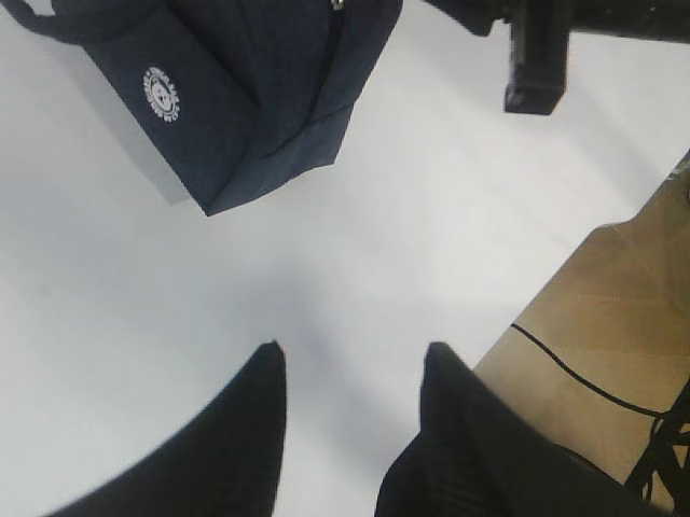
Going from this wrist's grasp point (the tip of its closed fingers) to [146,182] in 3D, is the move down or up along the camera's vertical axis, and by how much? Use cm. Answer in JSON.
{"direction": "up", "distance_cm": 7.2}

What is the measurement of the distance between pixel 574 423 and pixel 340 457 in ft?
4.206

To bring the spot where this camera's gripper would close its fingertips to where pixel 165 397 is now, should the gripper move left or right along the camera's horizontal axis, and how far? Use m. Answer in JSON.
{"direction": "left", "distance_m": 0.117}

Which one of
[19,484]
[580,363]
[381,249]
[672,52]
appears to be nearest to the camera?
[19,484]

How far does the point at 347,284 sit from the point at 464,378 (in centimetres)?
29.7

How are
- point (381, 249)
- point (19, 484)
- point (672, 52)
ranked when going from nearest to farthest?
point (19, 484), point (381, 249), point (672, 52)

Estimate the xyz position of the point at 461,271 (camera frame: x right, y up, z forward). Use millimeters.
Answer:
(96, -25, 437)

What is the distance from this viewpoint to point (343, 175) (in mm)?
423

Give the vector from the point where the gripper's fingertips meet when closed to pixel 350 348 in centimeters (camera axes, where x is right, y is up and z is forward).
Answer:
(0.2, -4.7, 26.6)

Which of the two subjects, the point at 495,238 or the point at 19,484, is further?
the point at 495,238

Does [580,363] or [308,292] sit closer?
[308,292]

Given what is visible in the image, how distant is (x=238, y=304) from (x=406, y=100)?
0.231 meters

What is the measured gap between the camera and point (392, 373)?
0.393 metres

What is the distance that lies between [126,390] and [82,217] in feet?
0.385

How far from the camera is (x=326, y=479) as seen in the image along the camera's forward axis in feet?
1.194

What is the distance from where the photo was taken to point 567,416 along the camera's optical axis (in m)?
1.438

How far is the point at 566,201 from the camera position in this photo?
19.54 inches

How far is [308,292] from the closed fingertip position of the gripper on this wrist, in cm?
26.6

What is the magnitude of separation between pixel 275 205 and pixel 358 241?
7.0cm

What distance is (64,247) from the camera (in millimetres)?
348

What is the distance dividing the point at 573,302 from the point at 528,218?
1141 millimetres

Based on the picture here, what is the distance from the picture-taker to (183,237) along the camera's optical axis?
14.49 inches

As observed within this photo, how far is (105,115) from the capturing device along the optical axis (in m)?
0.375

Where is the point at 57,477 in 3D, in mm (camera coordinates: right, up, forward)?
(-166, -137, 309)

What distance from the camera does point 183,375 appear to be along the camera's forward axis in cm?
34.8

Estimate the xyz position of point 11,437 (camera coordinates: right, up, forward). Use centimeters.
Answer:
(-19.3, -11.4, 30.9)

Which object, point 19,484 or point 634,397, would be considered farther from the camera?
point 634,397
